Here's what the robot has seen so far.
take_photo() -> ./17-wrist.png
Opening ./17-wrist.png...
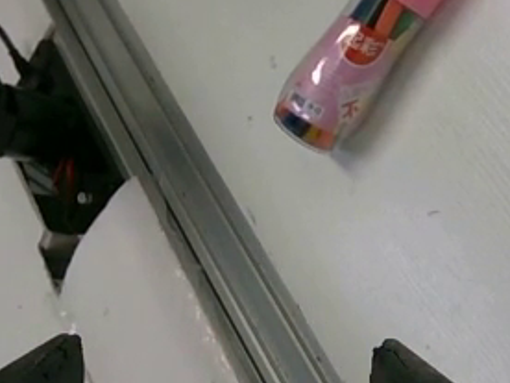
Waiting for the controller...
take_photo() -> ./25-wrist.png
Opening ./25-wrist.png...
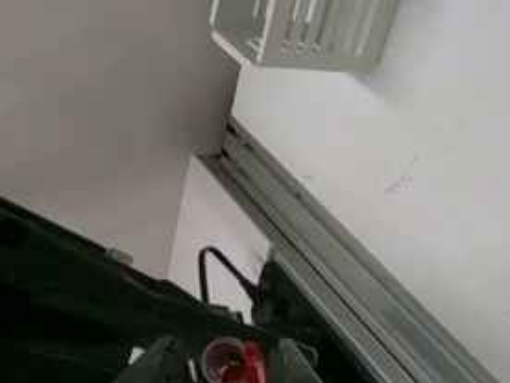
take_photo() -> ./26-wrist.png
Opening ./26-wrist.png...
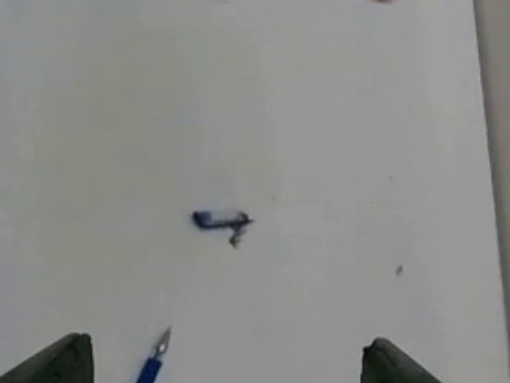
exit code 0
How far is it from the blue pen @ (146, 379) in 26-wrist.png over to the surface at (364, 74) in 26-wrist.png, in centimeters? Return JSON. {"value_cm": 33.4}
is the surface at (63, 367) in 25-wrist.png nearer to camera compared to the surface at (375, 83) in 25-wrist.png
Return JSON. {"value": true}
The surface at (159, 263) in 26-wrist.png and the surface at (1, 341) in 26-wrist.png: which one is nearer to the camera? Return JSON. {"value": "surface at (1, 341) in 26-wrist.png"}
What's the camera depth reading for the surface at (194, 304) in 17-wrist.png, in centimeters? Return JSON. {"value_cm": 51.0}
